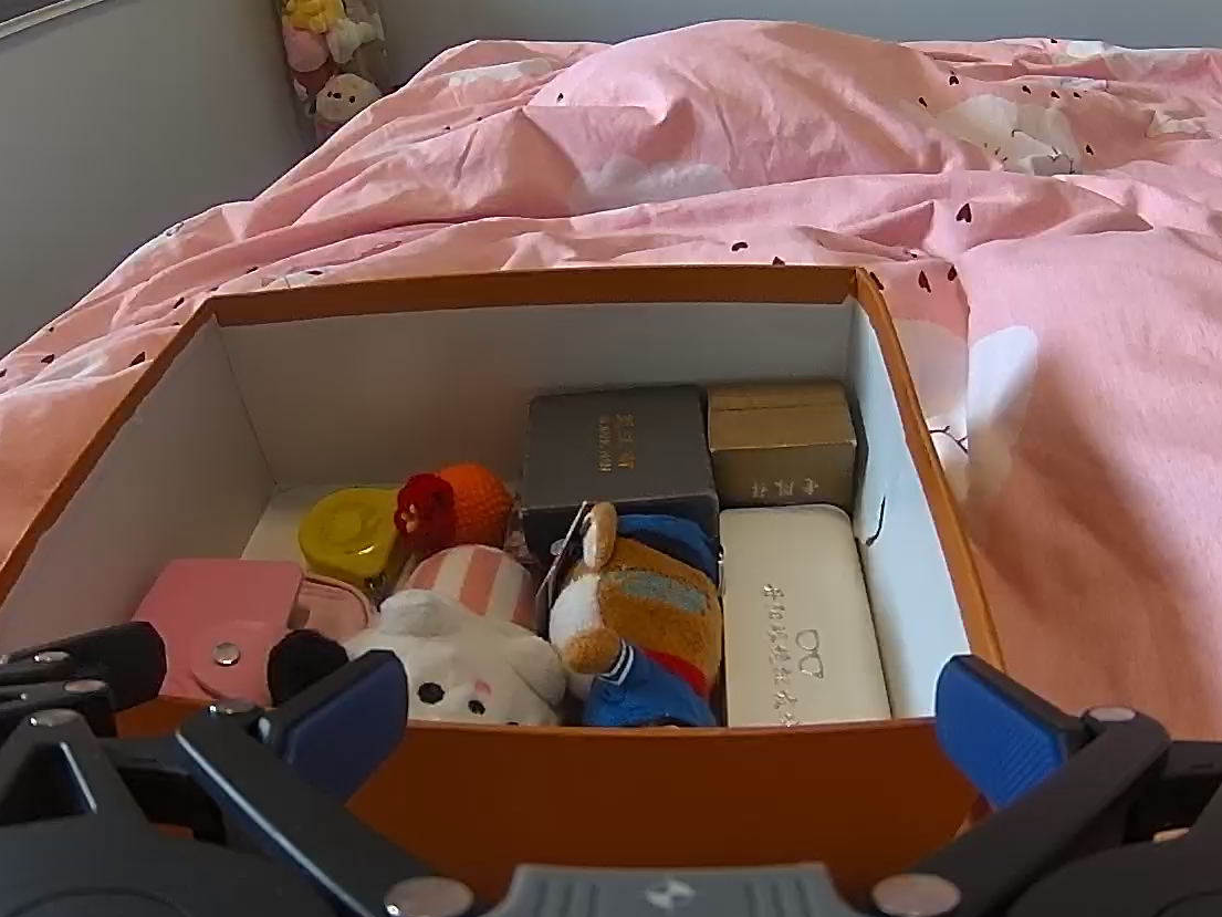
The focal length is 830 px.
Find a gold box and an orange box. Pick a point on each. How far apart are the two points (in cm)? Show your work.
Gold box: at (782, 435), depth ≈ 32.9 cm
Orange box: at (645, 782), depth ≈ 17.4 cm
Gap across the image ≈ 9.5 cm
Depth gap = 32.9 − 17.4 = 15.5 cm
Straight-line distance = √(gap across the image² + depth gap²) = √(9.5² + 15.5²) = 18.2 cm
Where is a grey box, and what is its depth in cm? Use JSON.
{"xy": [617, 446], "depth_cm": 32.7}
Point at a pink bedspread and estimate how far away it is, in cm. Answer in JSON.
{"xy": [1184, 402], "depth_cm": 26.1}
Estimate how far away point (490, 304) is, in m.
0.337
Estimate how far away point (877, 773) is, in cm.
17.4
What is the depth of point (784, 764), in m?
0.171
